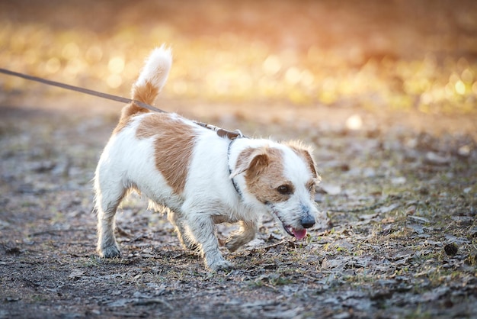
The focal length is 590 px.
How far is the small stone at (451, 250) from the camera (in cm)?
436.7
